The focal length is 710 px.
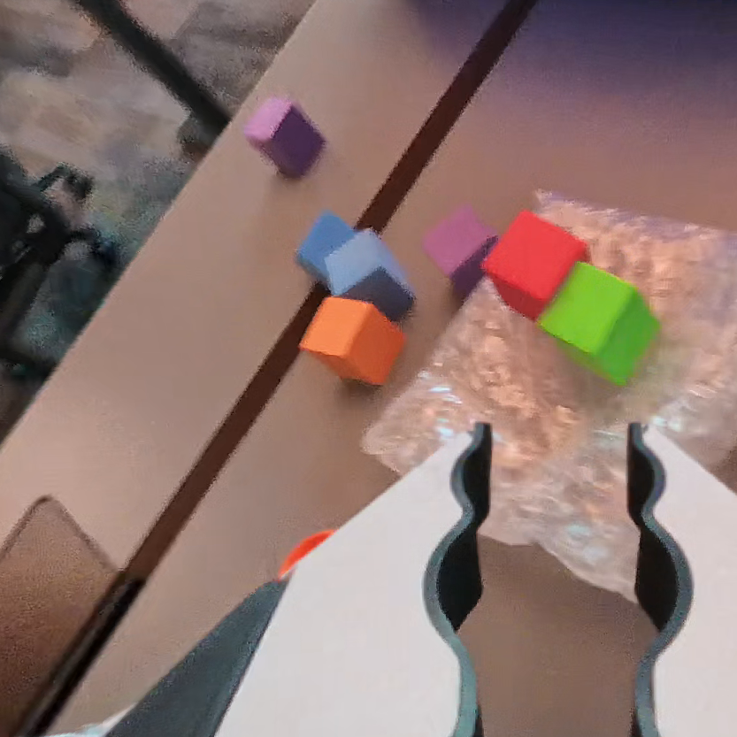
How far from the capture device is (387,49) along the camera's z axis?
44.5cm

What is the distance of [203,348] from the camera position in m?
0.413

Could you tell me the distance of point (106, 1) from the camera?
1.840 metres

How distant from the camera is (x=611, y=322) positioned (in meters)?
0.211

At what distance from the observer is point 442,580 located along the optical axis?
0.094 meters

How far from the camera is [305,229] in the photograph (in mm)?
409

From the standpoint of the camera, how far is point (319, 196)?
1.364ft

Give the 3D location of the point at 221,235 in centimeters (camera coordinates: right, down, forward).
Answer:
(-7.1, -6.5, 45.4)

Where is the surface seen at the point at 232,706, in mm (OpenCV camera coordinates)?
(-14, 37, 77)

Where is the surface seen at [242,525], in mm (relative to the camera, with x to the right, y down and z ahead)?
(-51, 73, 329)

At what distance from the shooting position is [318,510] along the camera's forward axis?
1.005 feet

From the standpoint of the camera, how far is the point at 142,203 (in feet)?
7.547
